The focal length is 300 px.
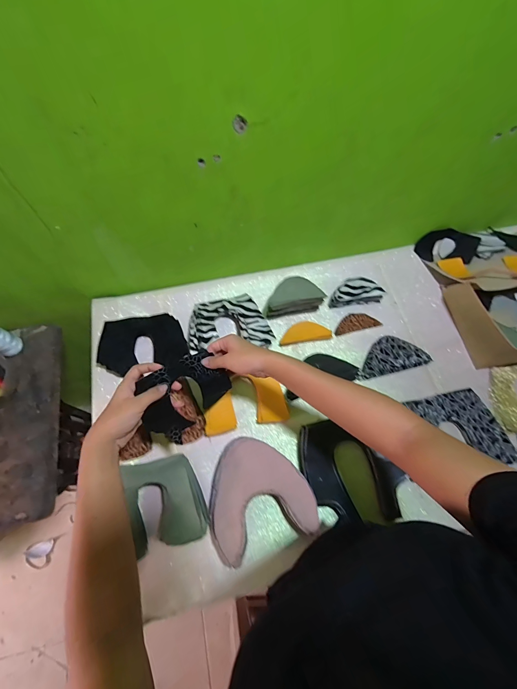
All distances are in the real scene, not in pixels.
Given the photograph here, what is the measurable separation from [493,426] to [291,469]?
39.6 centimetres

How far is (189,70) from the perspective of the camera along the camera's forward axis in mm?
377

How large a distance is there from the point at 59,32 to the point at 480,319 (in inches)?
30.78

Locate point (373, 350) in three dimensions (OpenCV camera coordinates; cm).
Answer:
(24.3, 1.2, 63.8)

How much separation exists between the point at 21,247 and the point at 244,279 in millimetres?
429

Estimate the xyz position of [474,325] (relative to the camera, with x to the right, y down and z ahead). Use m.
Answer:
(0.456, -0.041, 0.637)

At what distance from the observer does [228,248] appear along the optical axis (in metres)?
0.637

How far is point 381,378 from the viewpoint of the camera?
24.87 inches

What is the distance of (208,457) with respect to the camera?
0.569 metres

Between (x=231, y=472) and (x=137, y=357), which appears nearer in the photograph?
(x=231, y=472)

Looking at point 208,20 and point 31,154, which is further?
point 31,154

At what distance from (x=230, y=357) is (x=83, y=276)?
396 millimetres

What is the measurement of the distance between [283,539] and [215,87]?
0.690m

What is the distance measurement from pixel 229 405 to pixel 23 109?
20.13 inches

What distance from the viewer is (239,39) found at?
358mm

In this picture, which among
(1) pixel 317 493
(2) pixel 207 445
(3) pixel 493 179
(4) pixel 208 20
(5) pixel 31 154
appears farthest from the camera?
(3) pixel 493 179

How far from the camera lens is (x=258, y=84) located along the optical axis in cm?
38.7

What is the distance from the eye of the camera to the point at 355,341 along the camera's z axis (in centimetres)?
66.4

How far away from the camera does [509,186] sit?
0.714 meters

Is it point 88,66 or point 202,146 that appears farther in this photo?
point 202,146

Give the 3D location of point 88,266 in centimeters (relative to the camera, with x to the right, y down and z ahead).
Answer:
(-34.0, -15.6, 60.4)

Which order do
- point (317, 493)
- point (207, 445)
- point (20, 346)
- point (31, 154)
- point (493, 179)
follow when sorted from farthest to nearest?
point (493, 179) → point (20, 346) → point (207, 445) → point (317, 493) → point (31, 154)

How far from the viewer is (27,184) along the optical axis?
434mm
